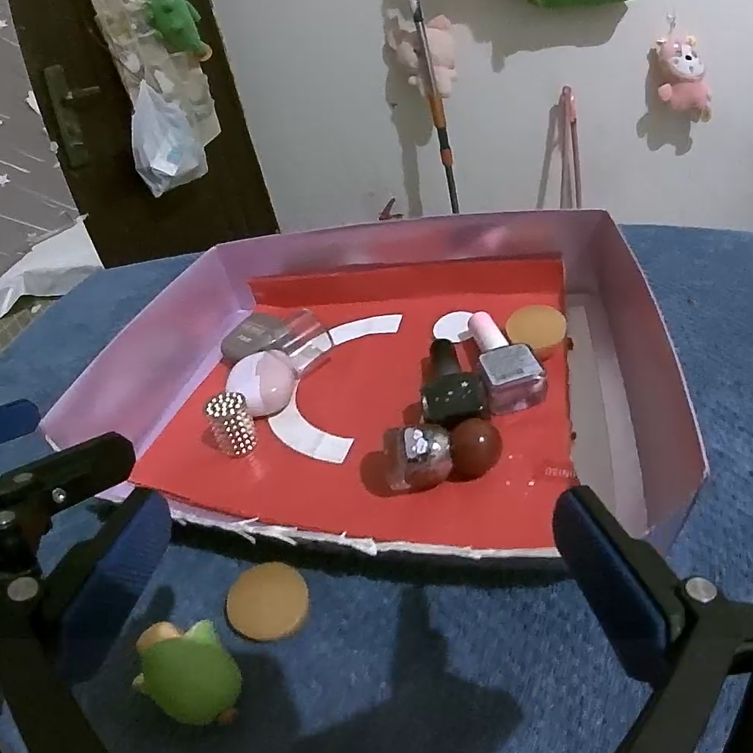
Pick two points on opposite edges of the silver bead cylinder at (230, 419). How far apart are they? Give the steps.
Actual size ≈ 3.9 cm
Opposite edges: (220, 392), (243, 455)
Size in the image = sqrt((243 - 220)^2 + (455 - 392)^2) = 67 px
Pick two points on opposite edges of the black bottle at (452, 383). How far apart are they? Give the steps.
Actual size ≈ 3.0 cm
Opposite edges: (423, 385), (480, 382)
Size in the image = sqrt((480 - 423)^2 + (385 - 382)^2) = 57 px
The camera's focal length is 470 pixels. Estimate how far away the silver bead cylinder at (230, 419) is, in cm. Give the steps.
Depth = focal length * actual size / size in the image = 470 * 3.9 / 67 = 27.4 cm
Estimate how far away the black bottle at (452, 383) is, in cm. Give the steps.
Depth = focal length * actual size / size in the image = 470 * 3.0 / 57 = 24.7 cm
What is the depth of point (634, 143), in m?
1.121
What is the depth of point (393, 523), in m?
0.209
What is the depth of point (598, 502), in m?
0.093
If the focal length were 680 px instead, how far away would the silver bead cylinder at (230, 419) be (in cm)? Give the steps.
Depth = focal length * actual size / size in the image = 680 * 3.9 / 67 = 39.6 cm
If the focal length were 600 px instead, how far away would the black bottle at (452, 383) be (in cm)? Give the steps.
Depth = focal length * actual size / size in the image = 600 * 3.0 / 57 = 31.6 cm
